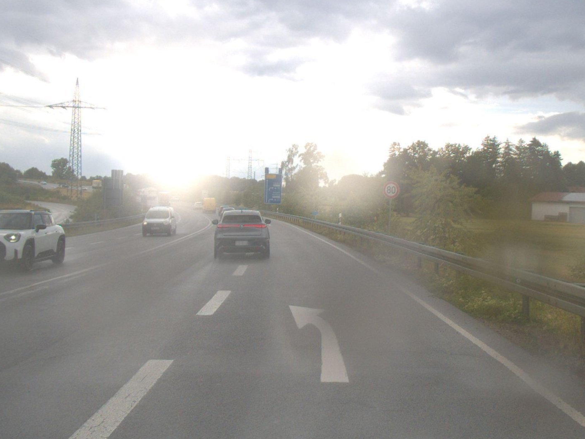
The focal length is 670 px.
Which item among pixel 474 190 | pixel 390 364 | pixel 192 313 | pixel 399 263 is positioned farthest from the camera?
pixel 474 190

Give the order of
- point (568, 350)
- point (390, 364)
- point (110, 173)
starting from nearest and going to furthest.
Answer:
point (390, 364)
point (568, 350)
point (110, 173)

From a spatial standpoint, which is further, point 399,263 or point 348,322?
point 399,263

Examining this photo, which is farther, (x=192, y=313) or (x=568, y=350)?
(x=192, y=313)

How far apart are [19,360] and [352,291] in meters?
7.11

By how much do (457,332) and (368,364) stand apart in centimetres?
216

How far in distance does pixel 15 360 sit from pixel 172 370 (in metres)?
1.72

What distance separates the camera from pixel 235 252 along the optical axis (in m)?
20.1

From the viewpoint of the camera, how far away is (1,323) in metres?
9.24

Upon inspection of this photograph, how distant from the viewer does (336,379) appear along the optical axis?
245 inches

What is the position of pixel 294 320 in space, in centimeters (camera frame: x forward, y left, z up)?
(932, -3, -134)

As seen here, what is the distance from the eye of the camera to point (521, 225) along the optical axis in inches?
1299

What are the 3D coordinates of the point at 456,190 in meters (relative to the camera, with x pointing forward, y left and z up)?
(45.23, -11.10, 1.86)

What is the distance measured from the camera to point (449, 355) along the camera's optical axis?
7.09 metres

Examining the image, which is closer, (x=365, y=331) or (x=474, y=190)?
(x=365, y=331)

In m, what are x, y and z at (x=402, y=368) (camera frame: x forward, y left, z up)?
(6.49, -1.06, -1.37)

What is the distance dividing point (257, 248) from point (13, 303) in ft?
31.6

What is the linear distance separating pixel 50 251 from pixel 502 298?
12827 millimetres

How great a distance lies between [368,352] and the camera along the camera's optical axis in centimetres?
718

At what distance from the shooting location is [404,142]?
2425 centimetres

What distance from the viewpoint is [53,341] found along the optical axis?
25.8ft

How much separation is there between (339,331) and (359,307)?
2.22 metres

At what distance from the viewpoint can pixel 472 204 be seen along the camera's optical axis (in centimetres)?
4464
